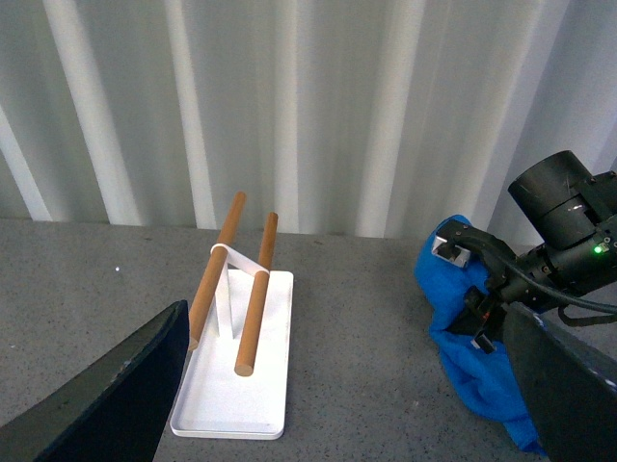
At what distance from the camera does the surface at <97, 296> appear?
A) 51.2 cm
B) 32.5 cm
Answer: A)
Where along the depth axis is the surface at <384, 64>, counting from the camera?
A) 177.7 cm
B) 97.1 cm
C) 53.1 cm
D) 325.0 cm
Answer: C)
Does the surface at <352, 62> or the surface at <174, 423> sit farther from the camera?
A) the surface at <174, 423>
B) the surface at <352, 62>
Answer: B)
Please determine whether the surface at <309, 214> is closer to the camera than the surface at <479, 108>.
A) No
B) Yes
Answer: A)
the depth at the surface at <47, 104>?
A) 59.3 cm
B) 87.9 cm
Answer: A)
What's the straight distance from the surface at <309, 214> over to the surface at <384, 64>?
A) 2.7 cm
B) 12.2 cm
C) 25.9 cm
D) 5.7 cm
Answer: C)
